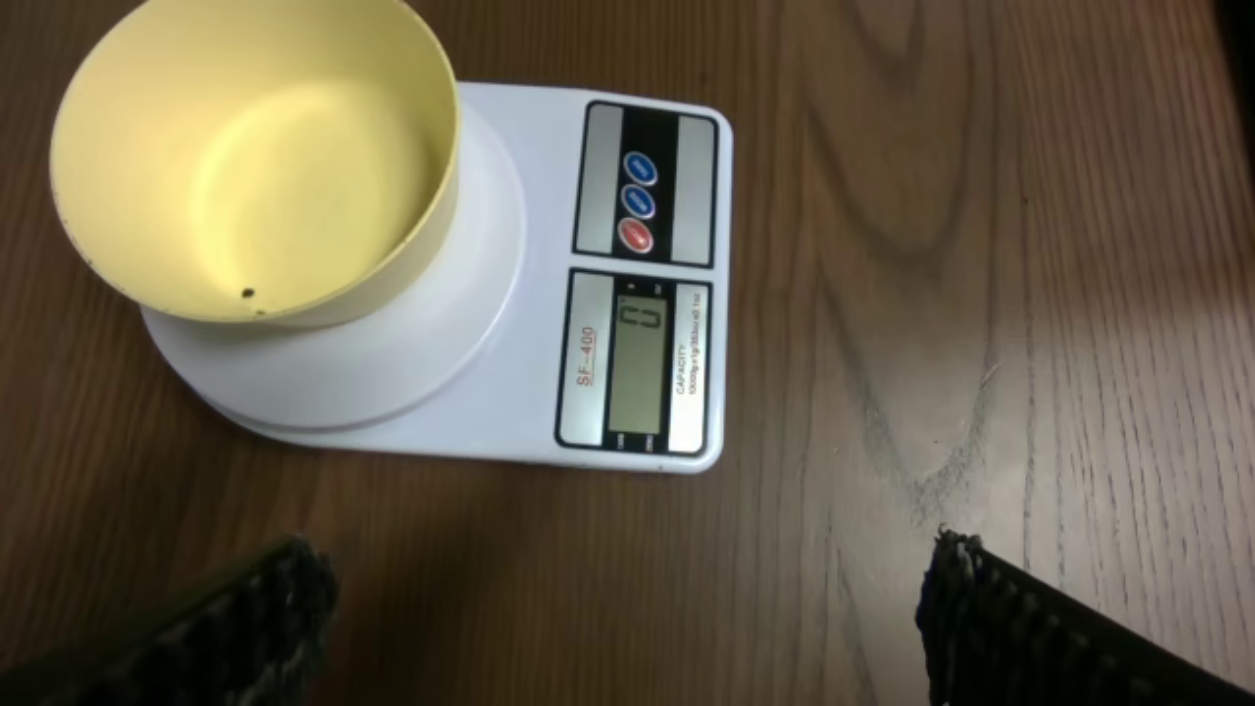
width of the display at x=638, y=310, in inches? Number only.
0.7
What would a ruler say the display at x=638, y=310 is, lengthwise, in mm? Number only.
52
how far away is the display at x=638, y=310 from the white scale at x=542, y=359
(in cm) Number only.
4.1
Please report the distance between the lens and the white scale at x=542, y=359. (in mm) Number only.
236
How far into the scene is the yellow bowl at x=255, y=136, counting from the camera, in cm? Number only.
22.9
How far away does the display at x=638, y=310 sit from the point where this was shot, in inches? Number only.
9.6
